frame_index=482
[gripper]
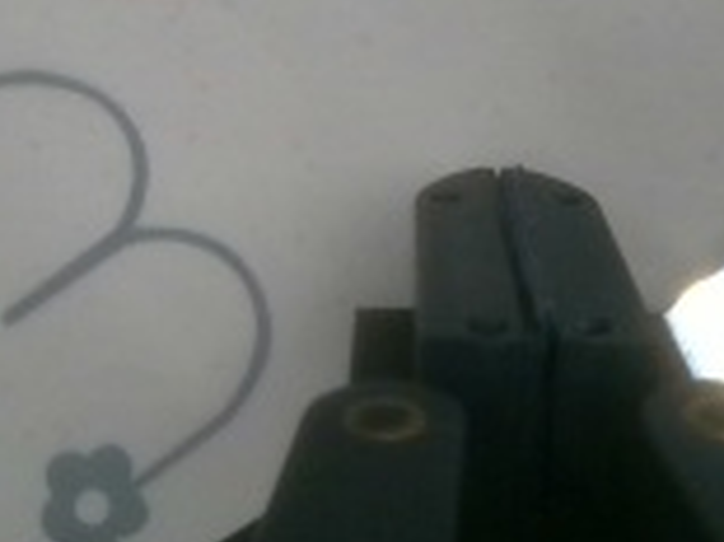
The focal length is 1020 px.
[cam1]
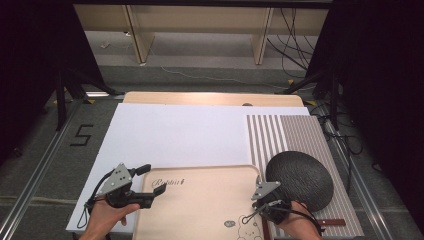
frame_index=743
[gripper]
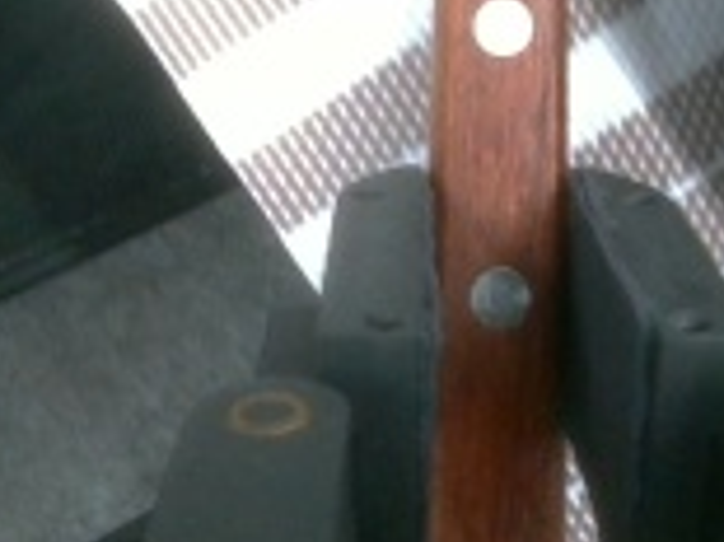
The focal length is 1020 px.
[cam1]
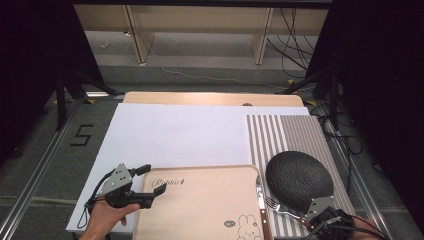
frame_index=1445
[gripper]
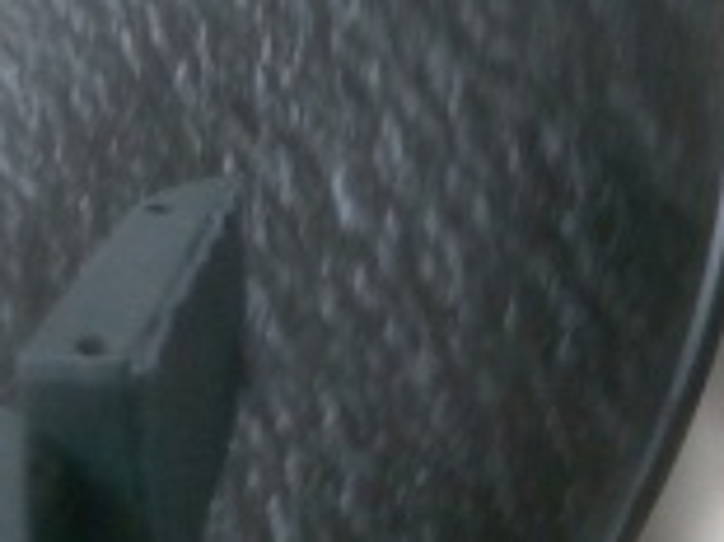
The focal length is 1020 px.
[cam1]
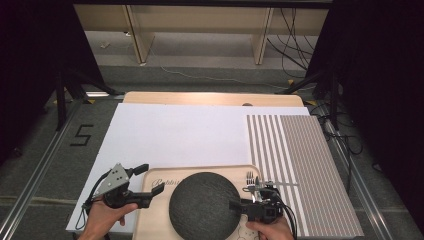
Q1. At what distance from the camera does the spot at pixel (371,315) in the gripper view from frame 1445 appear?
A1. About 14.0 cm

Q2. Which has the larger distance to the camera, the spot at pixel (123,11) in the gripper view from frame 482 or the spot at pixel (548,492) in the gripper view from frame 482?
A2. The spot at pixel (123,11) in the gripper view from frame 482

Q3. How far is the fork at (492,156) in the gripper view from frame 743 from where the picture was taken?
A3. About 9.2 cm

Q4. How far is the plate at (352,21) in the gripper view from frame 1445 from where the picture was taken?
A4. About 15.4 cm

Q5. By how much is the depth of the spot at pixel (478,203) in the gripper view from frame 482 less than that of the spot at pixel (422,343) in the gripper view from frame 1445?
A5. 3.3 cm

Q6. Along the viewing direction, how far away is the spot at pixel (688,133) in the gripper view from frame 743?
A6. About 13.0 cm

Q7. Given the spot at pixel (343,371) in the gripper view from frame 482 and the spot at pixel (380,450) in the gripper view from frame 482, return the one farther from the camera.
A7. The spot at pixel (343,371) in the gripper view from frame 482

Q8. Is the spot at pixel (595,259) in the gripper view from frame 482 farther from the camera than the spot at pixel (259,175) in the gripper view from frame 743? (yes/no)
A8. No

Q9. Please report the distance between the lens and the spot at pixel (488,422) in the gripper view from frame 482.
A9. About 7.7 cm

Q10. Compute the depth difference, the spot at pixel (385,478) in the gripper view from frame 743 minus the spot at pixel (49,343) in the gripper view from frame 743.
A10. About -58.2 cm

